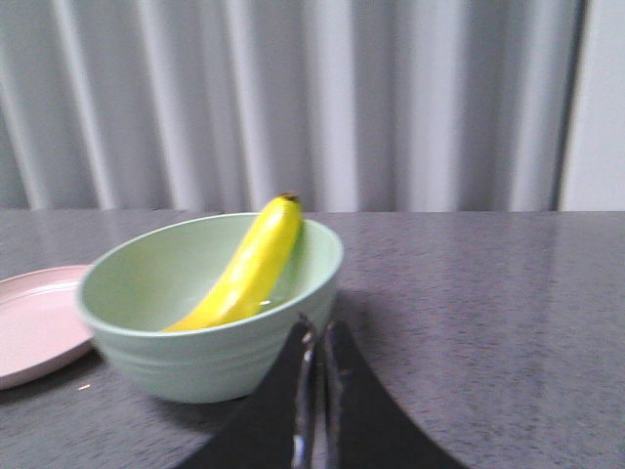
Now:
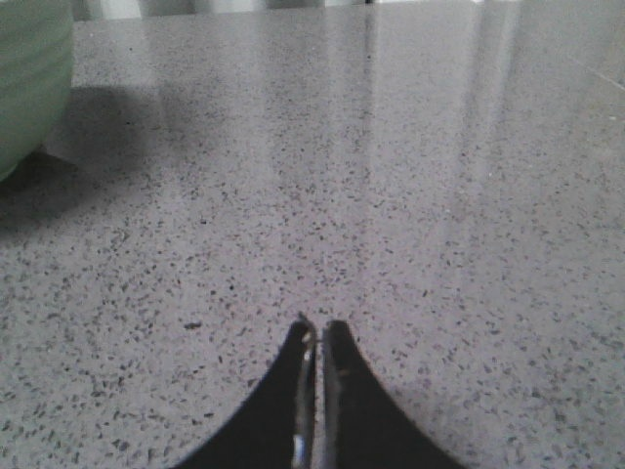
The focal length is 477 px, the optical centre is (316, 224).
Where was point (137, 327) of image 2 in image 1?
out of view
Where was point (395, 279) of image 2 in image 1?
out of view
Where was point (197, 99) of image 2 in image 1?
[404, 312]
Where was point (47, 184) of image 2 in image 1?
hidden
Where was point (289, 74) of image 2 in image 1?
[480, 294]
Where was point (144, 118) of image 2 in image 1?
[364, 328]
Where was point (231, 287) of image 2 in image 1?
out of view
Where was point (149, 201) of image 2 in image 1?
hidden
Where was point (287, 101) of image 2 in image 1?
[479, 326]
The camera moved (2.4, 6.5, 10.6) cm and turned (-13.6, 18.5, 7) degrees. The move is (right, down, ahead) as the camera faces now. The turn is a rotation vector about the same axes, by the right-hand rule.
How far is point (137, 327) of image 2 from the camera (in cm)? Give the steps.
In image 1: out of view, so can't triangulate
Depth ≈ 17.5 cm
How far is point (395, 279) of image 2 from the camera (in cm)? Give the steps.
In image 1: out of view, so can't triangulate
Depth ≈ 19.2 cm
